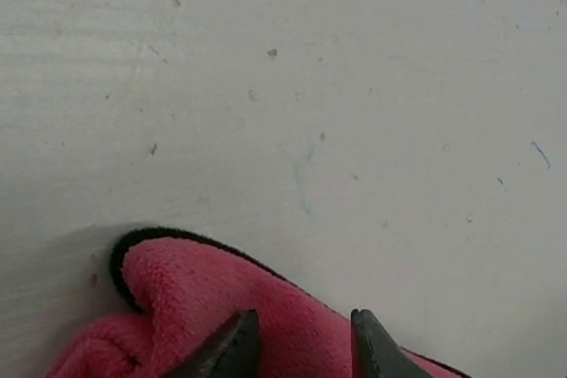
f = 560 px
The red cloth @ (191, 284), relative to the gripper: left side or right side? Answer in a sentence.
Compared with the jaws, the red cloth @ (191, 284) is off to the left.
So how far away from us is the red cloth @ (191, 284) in this picture? Answer in a sentence.
Along the camera's viewing axis, the red cloth @ (191, 284) is 13.0 cm out.
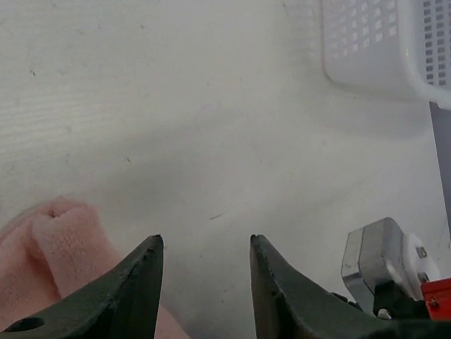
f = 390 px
The pink towel @ (54, 250), relative to the gripper: left side or right side? Answer in a sentence.
Compared with the jaws, the pink towel @ (54, 250) is off to the left.
So how far away from us is the pink towel @ (54, 250) in this picture? Answer in a sentence.
Along the camera's viewing axis, the pink towel @ (54, 250) is 20.5 cm out.
